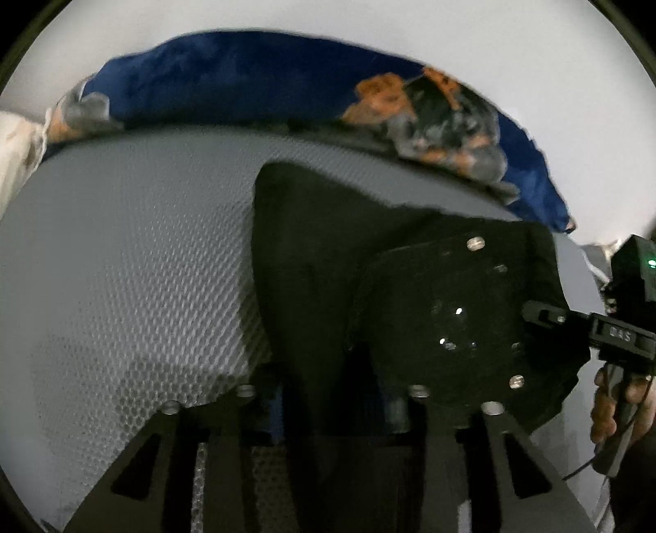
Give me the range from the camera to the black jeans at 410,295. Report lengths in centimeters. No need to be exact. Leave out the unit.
13
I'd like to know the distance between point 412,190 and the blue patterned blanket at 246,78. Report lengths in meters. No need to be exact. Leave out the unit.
0.20
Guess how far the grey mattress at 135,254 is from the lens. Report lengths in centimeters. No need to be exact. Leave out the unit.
13
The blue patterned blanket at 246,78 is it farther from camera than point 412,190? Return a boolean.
false
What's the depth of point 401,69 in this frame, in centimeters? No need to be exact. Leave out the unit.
19
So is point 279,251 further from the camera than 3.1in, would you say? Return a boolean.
true
